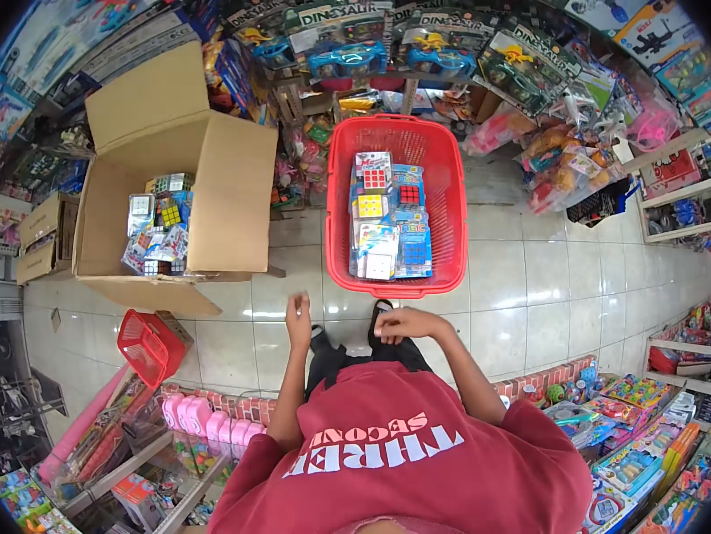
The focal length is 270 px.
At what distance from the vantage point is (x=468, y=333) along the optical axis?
1384 mm

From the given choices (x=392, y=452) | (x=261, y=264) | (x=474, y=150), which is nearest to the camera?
(x=392, y=452)

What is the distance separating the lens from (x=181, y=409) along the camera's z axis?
45.92 inches

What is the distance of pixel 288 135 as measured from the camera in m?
1.052

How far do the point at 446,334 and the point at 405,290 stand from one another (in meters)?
0.128

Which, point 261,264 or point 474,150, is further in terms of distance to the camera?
point 474,150

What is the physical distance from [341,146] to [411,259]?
0.313 m

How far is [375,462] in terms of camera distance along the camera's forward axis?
0.641 feet

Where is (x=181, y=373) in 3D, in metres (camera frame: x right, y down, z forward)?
(-1.128, 0.677, 1.405)

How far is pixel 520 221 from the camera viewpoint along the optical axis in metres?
1.450

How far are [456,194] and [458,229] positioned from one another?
7.8cm

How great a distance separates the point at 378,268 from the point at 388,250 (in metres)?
0.052

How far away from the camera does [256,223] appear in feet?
1.657

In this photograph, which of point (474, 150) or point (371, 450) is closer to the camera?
point (371, 450)

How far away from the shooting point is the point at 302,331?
56.3 centimetres

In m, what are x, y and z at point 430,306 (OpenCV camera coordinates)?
(0.383, 0.199, 1.357)

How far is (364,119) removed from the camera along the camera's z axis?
0.565 m

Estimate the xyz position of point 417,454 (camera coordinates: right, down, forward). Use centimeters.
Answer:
(5.6, 16.5, 19.6)

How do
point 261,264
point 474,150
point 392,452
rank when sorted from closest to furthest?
point 392,452
point 261,264
point 474,150

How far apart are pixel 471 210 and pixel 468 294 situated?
482mm

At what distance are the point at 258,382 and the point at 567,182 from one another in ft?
5.936

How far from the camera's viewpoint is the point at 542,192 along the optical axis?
931mm

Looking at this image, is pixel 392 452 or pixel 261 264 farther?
pixel 261 264
